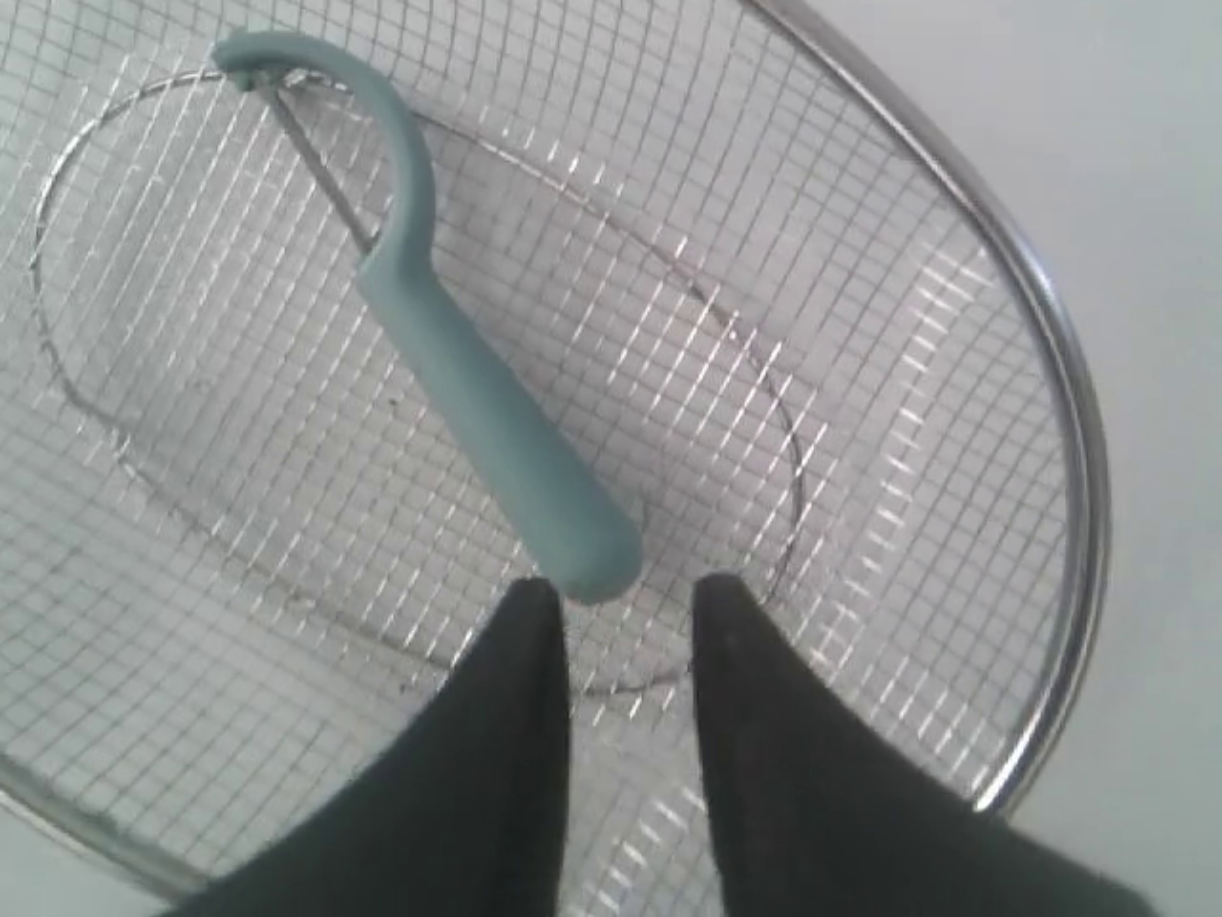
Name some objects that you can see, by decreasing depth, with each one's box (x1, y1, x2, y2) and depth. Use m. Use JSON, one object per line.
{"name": "metal wire mesh basket", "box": [0, 0, 1107, 915], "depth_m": 0.229}
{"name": "teal handled tool", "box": [214, 32, 642, 604], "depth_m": 0.212}

